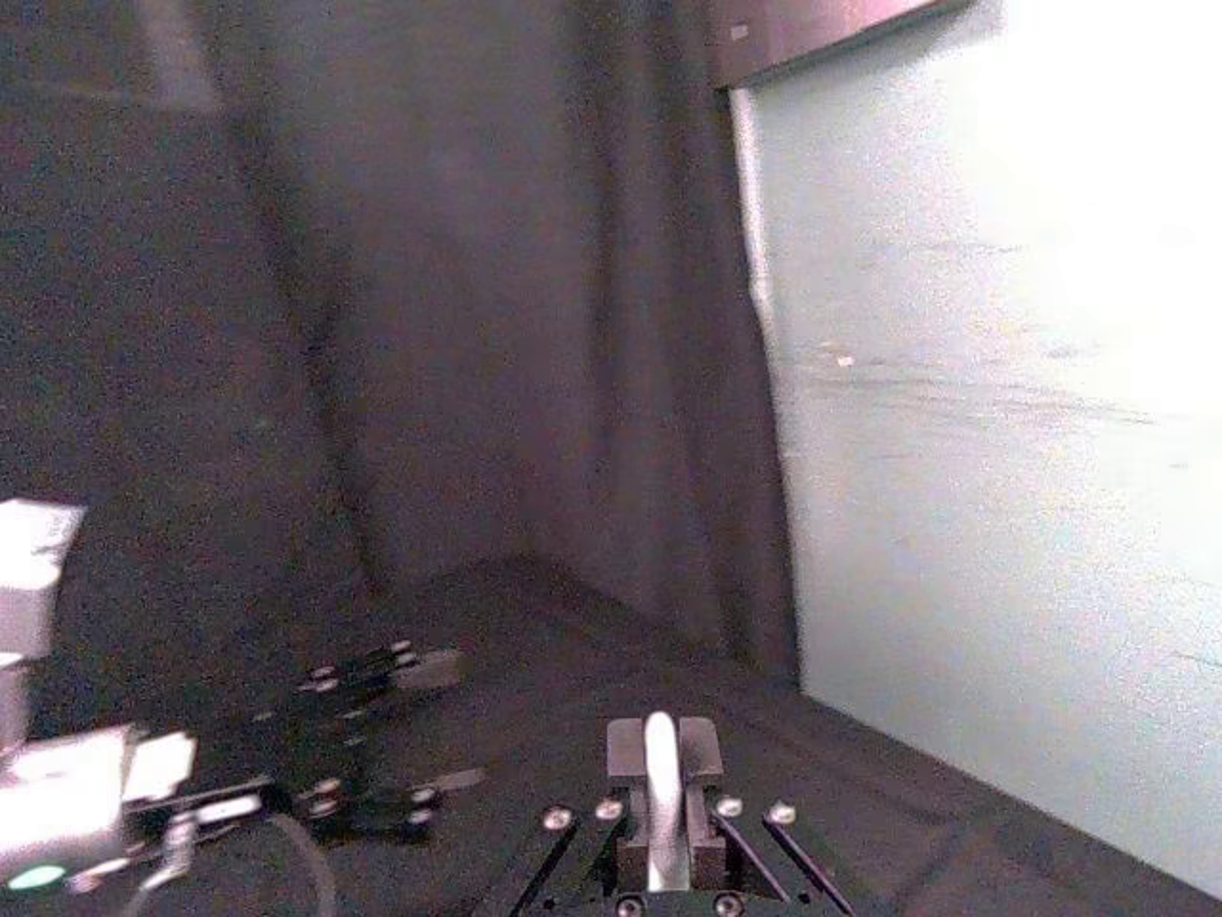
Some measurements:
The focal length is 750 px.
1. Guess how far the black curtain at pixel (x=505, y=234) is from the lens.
31.8 inches
